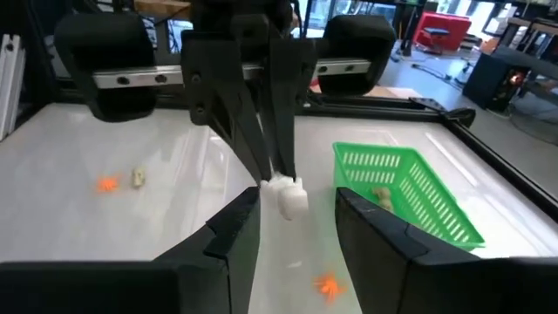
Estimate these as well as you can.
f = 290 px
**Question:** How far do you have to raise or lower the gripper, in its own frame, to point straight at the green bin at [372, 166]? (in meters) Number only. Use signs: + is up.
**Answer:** -0.087

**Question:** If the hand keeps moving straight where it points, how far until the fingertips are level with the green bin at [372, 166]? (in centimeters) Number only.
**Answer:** 24.6

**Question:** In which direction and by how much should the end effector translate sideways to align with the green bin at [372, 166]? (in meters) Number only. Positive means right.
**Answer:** 0.113

